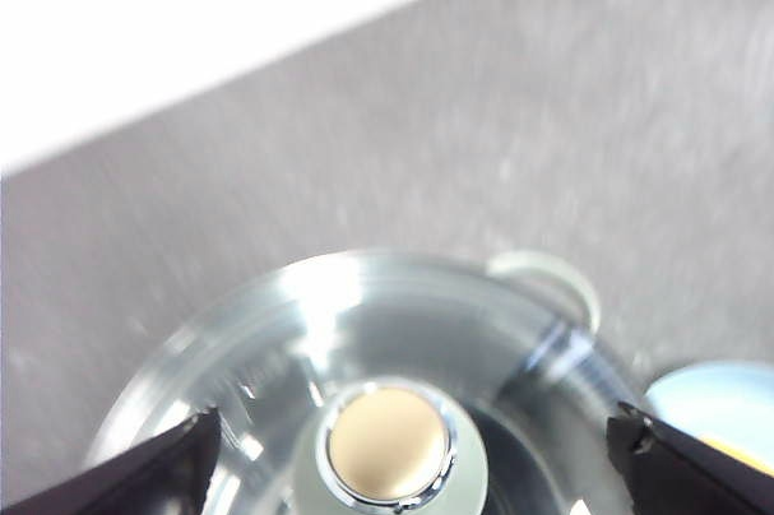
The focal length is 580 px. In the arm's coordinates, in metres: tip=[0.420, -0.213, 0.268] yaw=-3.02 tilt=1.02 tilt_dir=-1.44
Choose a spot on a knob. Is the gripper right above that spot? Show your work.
Knob: at (389, 478)
Going straight down, the gripper lands at: (421, 513)
Error right in the image: about -0.010 m
Error up in the image: about 0.010 m
Image right, in the arm's axes = (cos(yaw), sin(yaw)) = (cos(-3.02), sin(-3.02)) = (-0.993, -0.121)
Image up, in the arm's axes = (-sin(yaw), cos(yaw)) = (0.121, -0.993)
Move = error right * image right + error up * image up = -0.010 * (-0.993, -0.121) + 0.010 * (0.121, -0.993) = (0.011, -0.009) m
Target = tip + move = (0.420, -0.213) + (0.011, -0.009) = (0.431, -0.222) m
Length of the move = sqrt(0.011^2 + (-0.009)^2) = 0.014 m
Lined up (within 0.02 m)? 0.014 < 0.02, so yes
